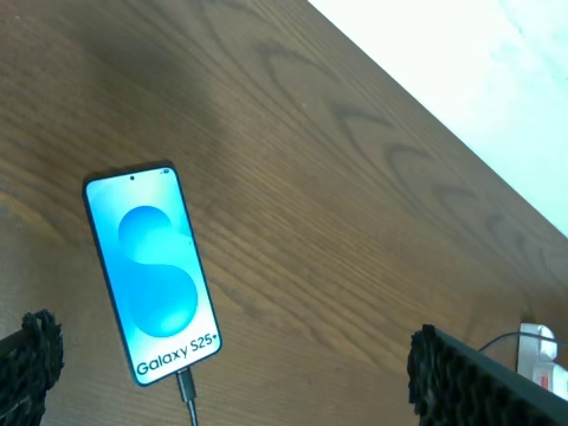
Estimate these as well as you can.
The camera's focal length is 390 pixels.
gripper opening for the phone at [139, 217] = 7.3 centimeters
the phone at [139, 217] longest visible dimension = 16.2 centimeters
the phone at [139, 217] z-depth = 29.2 centimeters
